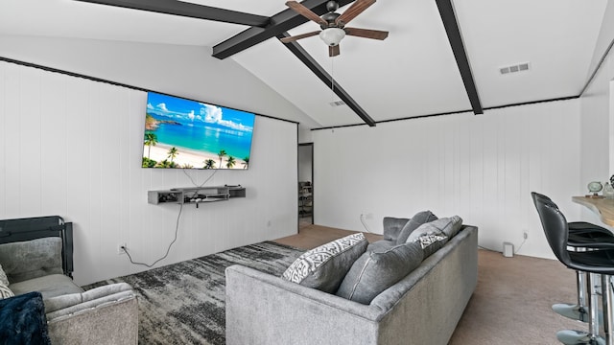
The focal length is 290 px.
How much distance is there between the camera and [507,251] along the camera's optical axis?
4.42 meters

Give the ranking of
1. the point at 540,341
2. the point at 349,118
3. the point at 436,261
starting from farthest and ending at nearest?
the point at 349,118 > the point at 540,341 > the point at 436,261

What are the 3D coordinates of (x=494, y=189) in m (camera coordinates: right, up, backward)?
(3.07, -0.27, -4.78)

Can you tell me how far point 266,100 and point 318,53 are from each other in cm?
160

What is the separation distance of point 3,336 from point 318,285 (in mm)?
1272

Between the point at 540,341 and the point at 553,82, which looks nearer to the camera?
the point at 540,341

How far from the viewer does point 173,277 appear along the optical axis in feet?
11.8

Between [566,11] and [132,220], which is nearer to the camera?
[566,11]

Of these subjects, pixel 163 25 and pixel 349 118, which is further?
pixel 349 118

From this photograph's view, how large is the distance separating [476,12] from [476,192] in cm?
299

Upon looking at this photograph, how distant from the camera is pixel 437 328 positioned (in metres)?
1.81

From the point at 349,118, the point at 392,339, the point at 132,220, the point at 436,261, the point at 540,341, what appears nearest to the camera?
the point at 392,339

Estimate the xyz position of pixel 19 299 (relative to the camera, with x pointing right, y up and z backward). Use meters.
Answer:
(-1.22, -0.54, -1.24)

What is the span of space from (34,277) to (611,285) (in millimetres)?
4197

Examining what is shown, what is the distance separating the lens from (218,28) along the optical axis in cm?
374

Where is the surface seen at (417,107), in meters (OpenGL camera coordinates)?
(1.97, 1.15, -5.20)

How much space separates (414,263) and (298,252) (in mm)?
3173

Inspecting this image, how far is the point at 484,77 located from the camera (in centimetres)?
403

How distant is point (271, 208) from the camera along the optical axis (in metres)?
5.66

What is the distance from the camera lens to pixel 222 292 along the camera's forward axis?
10.3ft

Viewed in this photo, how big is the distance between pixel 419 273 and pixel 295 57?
3.67 m

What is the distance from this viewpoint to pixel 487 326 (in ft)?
8.07

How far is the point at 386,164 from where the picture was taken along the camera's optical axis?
236 inches
